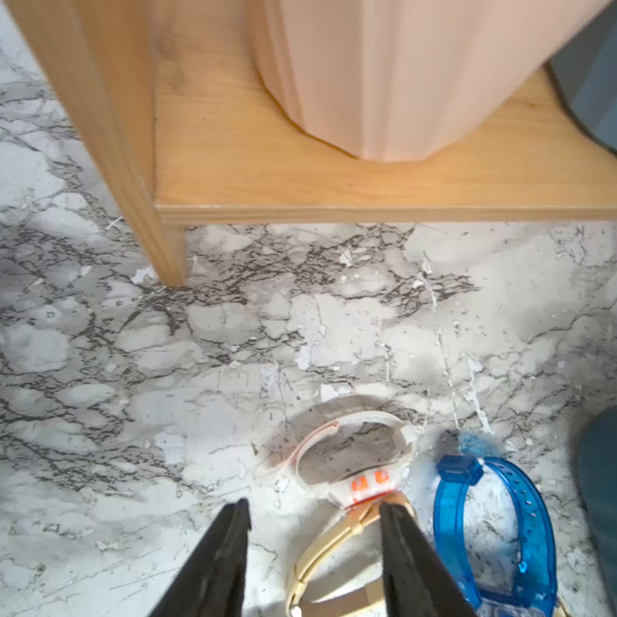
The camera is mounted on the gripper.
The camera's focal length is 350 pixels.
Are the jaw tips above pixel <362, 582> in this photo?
yes
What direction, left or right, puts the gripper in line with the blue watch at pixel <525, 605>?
right
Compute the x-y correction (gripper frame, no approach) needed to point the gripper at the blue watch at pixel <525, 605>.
right: 104 millimetres / down: 107 millimetres
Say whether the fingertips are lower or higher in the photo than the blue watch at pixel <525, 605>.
higher
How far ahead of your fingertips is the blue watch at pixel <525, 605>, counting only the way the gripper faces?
about 32 millimetres
